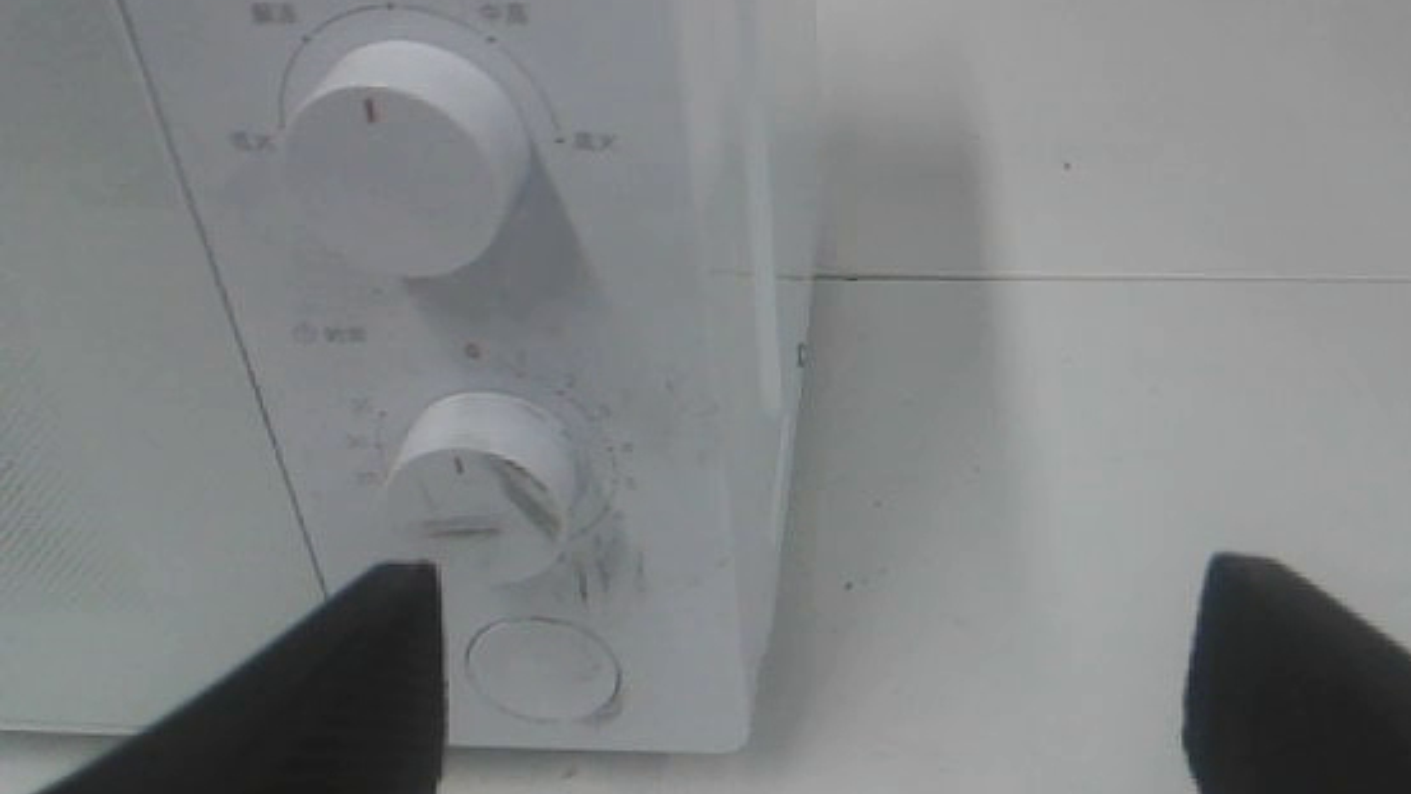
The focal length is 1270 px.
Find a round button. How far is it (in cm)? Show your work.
Position in the image: (537, 667)
Edges: (468, 670), (618, 670)
Apparent size = 618 - 468 = 150 px
Actual size ≈ 3.6 cm
Distance = focal length * actual size / apparent size = 1270 * 3.6 / 150 = 30.5 cm
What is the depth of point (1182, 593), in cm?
38.1
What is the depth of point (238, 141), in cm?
22.6
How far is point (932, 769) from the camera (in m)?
0.329
